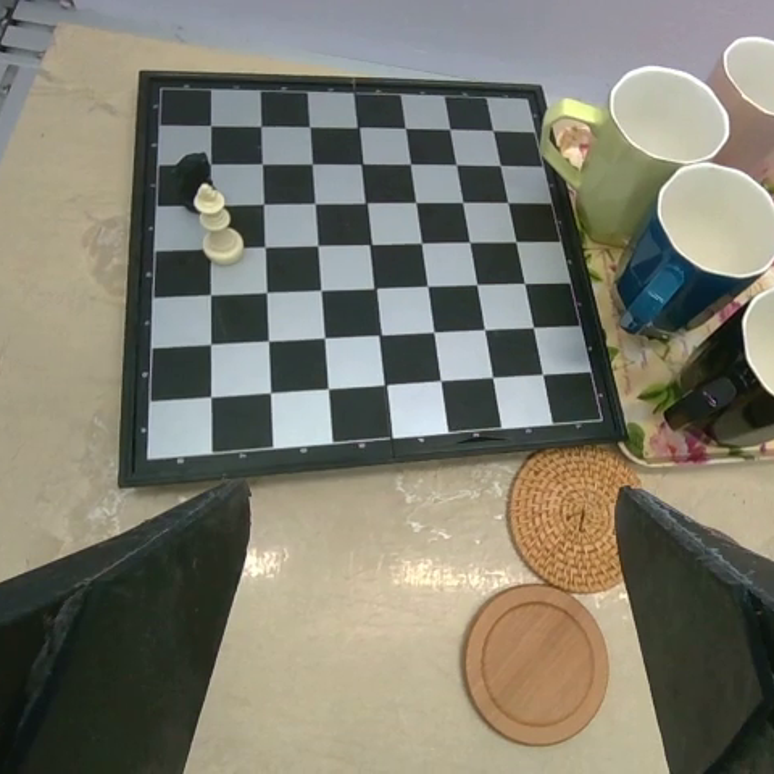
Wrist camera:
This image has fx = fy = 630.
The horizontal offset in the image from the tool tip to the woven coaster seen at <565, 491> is 2.9 inches to the right.
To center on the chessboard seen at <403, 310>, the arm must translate left.
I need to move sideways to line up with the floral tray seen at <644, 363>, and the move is 5.6 inches to the right.
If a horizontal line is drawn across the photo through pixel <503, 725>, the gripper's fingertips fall above it.
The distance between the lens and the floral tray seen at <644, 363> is 18.4 inches.
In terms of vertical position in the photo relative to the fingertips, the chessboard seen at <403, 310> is further up.
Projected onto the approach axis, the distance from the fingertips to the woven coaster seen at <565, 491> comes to 5.8 inches.
